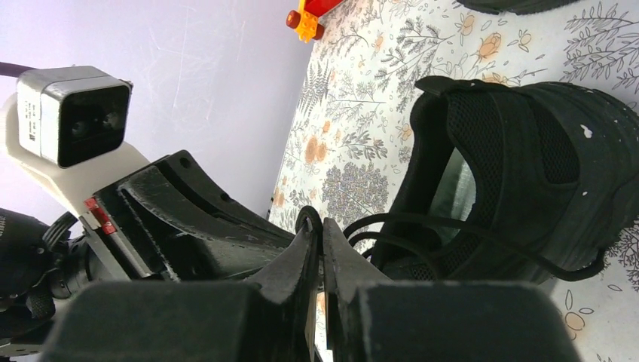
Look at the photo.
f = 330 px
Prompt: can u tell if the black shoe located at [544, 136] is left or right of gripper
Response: right

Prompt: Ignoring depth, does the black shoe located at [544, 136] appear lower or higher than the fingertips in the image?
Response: higher

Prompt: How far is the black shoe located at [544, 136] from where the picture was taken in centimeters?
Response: about 14.0 centimetres

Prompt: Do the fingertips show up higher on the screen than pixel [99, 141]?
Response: no

